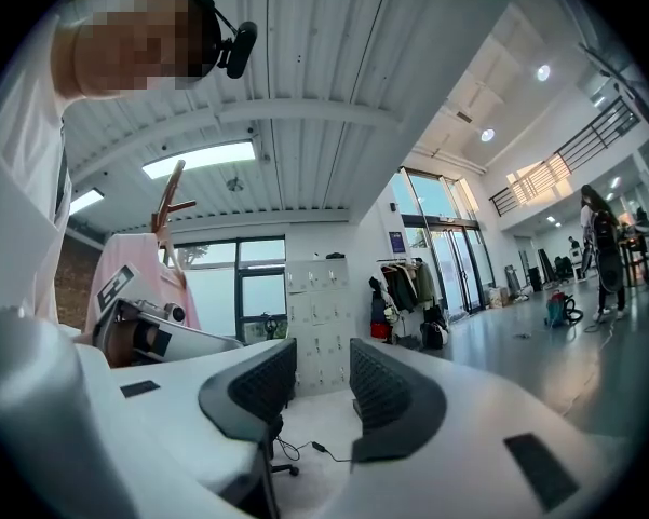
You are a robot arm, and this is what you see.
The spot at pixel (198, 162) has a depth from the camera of 1.1 metres.
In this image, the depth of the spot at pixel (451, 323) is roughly 2.9 metres.
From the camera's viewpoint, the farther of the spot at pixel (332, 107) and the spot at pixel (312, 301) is the spot at pixel (312, 301).
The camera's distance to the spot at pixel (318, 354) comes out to 2.0 metres.
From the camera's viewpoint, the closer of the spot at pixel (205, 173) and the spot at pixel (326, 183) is the spot at pixel (205, 173).
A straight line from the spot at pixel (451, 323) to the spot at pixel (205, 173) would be 5.0 metres long.
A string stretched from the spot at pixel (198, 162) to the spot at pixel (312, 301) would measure 2.0 metres.
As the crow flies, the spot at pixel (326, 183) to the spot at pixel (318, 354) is 2.4 metres.
